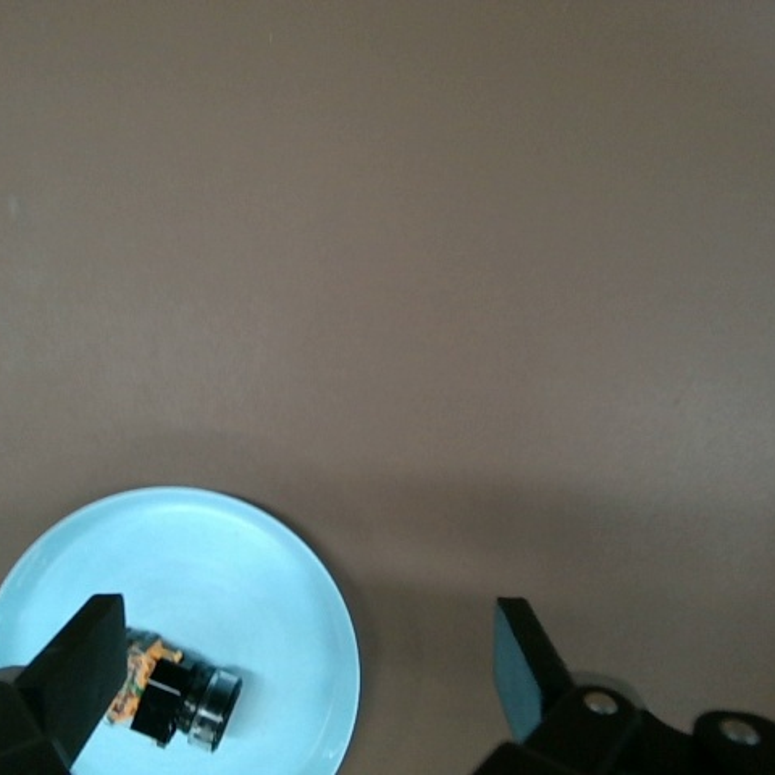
<question>How much further along its pointing direction must the tool tip go to reach the level of the light blue plate at 212,573? Reply in plain English.</question>
<answer>The light blue plate at 212,573: 6.1 in.</answer>
<question>Sideways distance, fingertips to the light blue plate at 212,573? Reply in plain English.</question>
<answer>2.4 in left, approximately.</answer>
